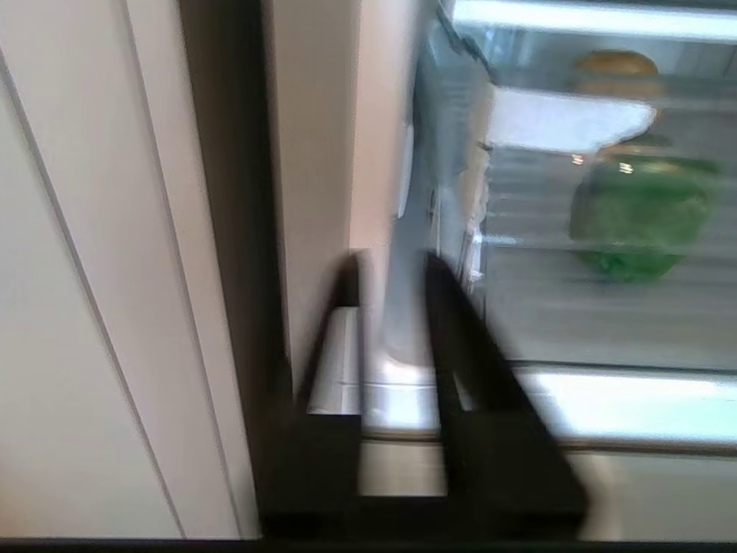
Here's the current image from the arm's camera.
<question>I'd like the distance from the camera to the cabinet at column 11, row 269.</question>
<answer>roughly 22.2 cm</answer>
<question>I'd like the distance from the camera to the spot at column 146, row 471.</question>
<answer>roughly 34.0 cm</answer>
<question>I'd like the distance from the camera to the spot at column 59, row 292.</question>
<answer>roughly 23.2 cm</answer>
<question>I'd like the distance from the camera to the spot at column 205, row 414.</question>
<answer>roughly 29.9 cm</answer>
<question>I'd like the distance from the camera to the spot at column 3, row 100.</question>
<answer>roughly 17.2 cm</answer>
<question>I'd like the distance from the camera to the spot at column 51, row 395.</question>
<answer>roughly 28.3 cm</answer>
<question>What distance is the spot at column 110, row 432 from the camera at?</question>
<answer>roughly 30.8 cm</answer>
